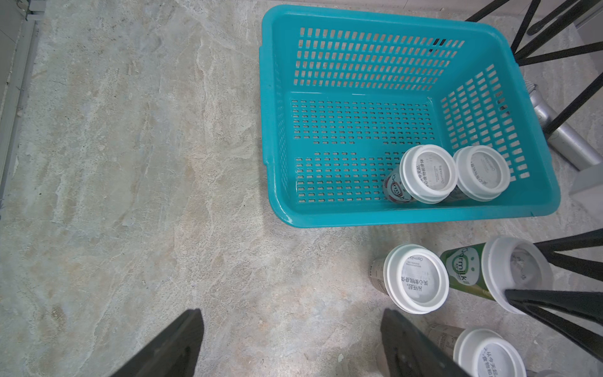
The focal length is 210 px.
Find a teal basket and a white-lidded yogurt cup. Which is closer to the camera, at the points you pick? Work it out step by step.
Teal basket: at (375, 84), depth ≈ 35.2 cm
White-lidded yogurt cup: at (409, 275), depth ≈ 23.9 cm
Depths: 23.9 < 35.2
Answer: white-lidded yogurt cup
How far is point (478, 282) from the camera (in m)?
0.230
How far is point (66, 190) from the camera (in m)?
0.276
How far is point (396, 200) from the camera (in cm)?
31.0
